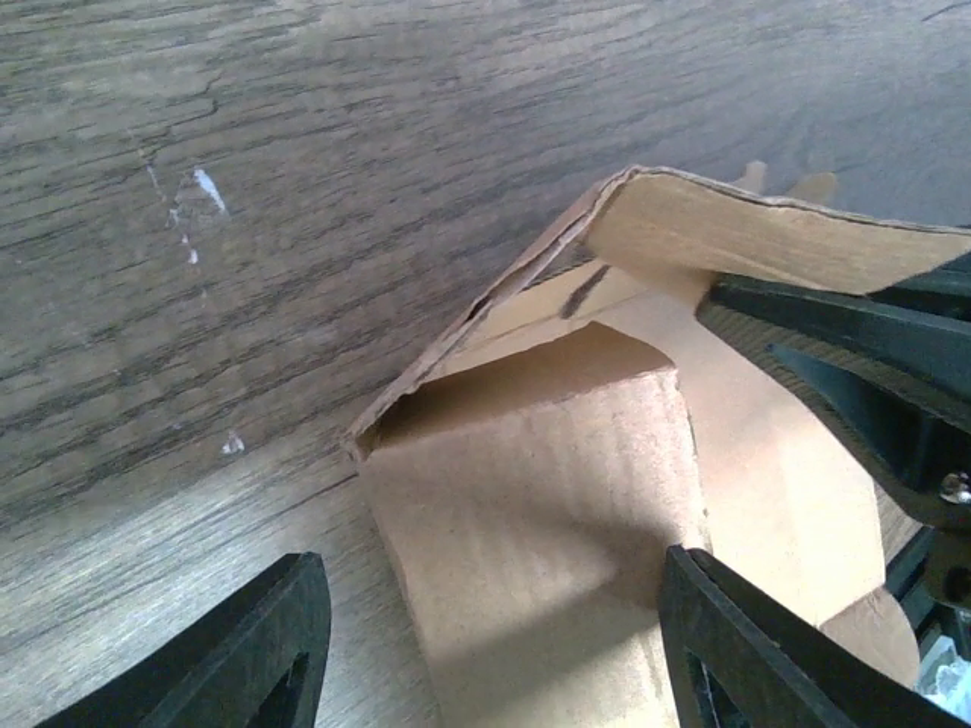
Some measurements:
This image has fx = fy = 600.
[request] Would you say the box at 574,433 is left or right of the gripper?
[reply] Right
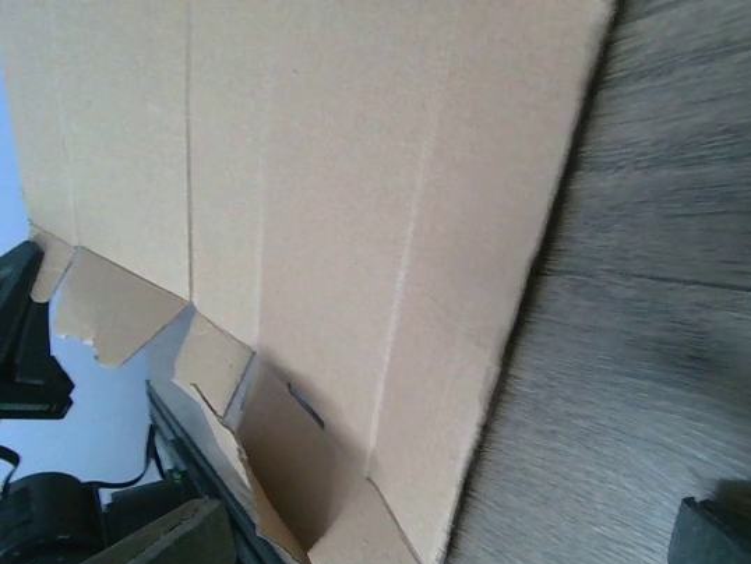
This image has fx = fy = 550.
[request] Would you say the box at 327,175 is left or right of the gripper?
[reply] Left
